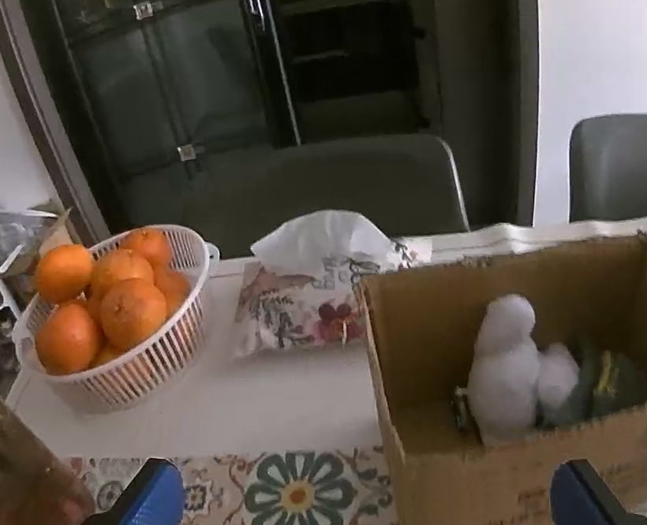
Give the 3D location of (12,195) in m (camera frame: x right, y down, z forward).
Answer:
(-1.144, -0.283, 1.513)

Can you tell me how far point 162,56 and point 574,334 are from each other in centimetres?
142.7

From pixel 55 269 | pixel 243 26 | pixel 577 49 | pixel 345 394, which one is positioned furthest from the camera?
pixel 243 26

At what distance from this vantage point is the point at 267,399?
1.475 ft

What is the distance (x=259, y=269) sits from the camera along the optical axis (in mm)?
534

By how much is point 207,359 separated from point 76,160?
4.512 ft

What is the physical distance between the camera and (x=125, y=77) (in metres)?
1.408

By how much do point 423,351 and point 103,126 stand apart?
1520 millimetres

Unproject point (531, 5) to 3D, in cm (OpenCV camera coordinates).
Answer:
(53.8, -72.7, 110.6)

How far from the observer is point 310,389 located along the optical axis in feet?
1.472

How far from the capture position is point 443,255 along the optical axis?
22.53 inches

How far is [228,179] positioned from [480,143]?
1.236 metres

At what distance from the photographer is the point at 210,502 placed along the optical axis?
36.8cm

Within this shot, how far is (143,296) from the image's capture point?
440 mm

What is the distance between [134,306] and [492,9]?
4.668 ft

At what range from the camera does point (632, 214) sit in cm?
60.2

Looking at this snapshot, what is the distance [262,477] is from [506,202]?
147.2 centimetres

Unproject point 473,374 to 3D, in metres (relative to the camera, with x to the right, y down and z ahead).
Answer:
(0.111, 0.082, 0.343)

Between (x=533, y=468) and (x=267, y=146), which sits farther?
(x=267, y=146)

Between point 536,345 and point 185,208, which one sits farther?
point 185,208

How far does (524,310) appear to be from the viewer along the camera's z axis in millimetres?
313

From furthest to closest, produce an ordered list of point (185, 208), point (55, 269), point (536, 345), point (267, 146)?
1. point (267, 146)
2. point (185, 208)
3. point (55, 269)
4. point (536, 345)

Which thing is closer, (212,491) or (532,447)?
(532,447)
